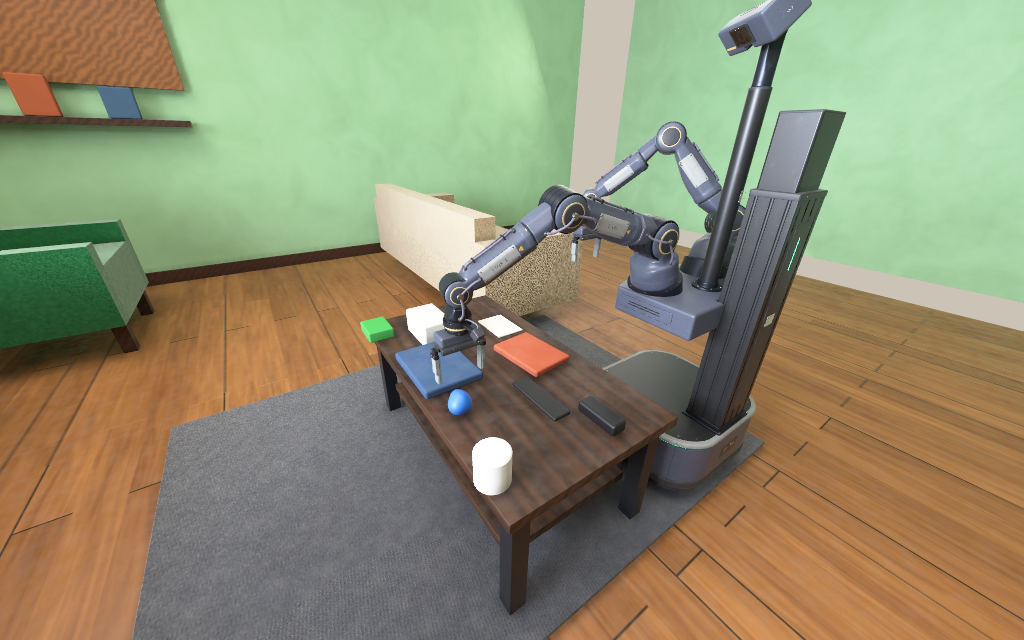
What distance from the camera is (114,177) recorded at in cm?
256.5

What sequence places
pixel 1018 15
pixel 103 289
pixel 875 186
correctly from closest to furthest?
pixel 103 289 → pixel 1018 15 → pixel 875 186

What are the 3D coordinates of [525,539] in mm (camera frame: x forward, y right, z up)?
(815, 30, -490)

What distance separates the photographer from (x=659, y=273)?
1035 millimetres

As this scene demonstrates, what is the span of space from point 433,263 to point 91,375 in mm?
1809

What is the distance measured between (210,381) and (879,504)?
2.797 m

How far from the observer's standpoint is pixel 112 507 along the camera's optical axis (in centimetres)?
118.3

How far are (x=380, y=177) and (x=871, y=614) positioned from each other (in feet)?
13.228

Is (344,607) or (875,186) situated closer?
(344,607)

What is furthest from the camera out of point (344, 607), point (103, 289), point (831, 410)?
point (103, 289)

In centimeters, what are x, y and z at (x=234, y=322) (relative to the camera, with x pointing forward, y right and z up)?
(234.9, -178.3, -1.6)

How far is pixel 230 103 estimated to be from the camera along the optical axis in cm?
275.8

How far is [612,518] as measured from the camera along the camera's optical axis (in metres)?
1.159

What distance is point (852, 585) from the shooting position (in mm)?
1012

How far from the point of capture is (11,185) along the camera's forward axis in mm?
2328

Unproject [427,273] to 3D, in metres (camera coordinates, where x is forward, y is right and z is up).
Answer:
(2.588, -0.598, 0.329)

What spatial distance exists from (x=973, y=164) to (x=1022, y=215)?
0.507m

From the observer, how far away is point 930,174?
310.7 centimetres

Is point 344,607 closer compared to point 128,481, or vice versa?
point 344,607

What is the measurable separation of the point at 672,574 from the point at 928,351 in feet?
7.804

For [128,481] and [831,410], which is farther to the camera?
[831,410]

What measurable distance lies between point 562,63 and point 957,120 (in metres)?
3.513

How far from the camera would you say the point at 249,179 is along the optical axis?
2.990 m
